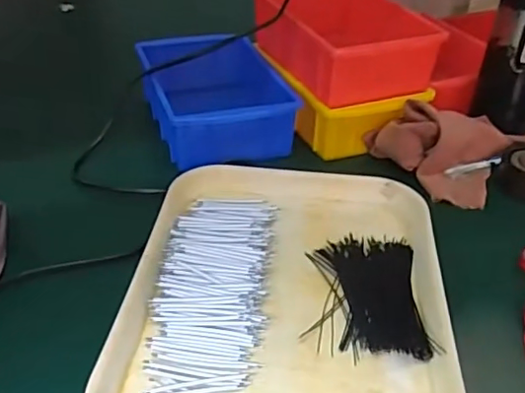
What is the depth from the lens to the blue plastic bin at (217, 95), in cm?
61.0
